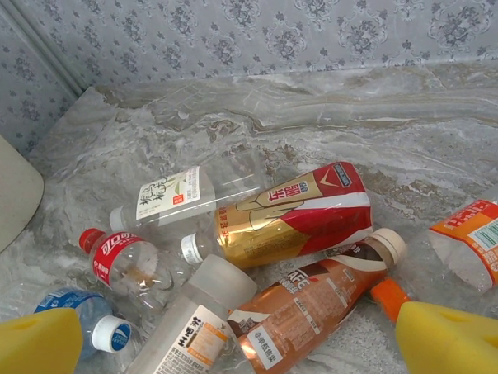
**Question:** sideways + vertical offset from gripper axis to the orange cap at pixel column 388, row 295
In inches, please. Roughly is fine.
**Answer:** It's 5 in to the right and 4 in down in the gripper's frame.

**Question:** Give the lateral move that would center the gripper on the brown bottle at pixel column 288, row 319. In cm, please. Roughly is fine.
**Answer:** From here, 4 cm to the right.

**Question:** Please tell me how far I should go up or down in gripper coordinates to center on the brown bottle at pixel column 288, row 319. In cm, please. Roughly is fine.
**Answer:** Move the gripper 11 cm down.

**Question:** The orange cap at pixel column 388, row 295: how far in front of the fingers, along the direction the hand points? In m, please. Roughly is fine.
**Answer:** Close to 0.12 m.

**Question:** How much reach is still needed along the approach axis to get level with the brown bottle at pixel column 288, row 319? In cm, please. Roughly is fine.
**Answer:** Estimated 11 cm.

